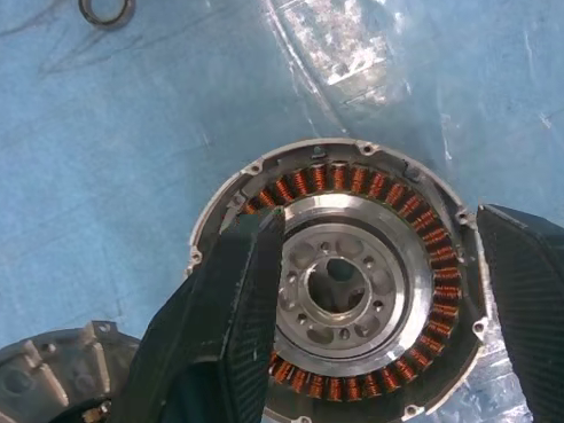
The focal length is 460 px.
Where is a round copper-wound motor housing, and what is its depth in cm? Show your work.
Pixel: (381, 321)
Edges: (277, 150), (422, 412)
Apparent size = √((422 - 277)² + (412 - 150)²) = 299 px
True size ≈ 8.9 cm
Depth = focal length · true size / apparent size = 460 · 8.9 / 299 = 13.7 cm
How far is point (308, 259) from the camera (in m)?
0.139
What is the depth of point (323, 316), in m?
0.140
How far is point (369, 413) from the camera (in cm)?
13.6
